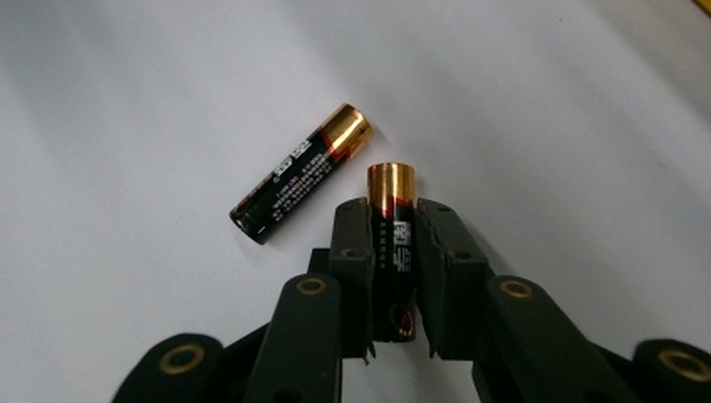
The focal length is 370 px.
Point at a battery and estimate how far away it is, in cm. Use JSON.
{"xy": [336, 140], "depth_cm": 10.8}
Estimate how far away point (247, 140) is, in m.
0.125
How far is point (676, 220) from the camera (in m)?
0.110
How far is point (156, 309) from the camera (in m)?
0.113
